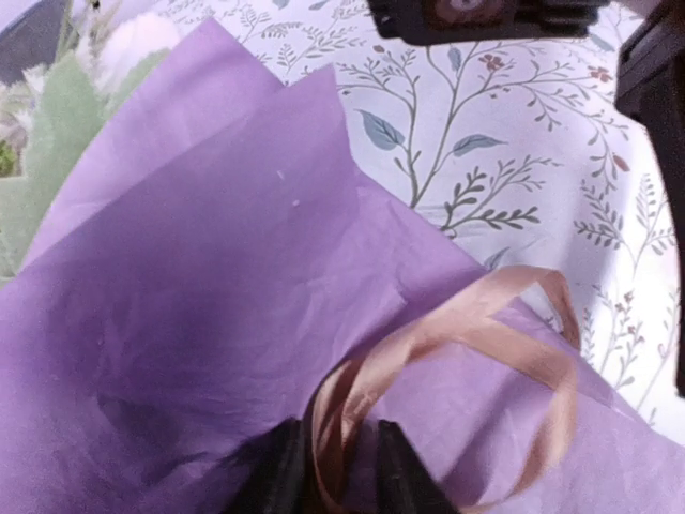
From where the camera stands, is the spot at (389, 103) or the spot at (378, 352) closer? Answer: the spot at (378, 352)
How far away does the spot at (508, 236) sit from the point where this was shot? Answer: 13.1 cm
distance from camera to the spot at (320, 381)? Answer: 10.0 cm
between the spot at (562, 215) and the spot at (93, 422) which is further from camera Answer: the spot at (562, 215)
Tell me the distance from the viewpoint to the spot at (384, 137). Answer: 16.2 cm
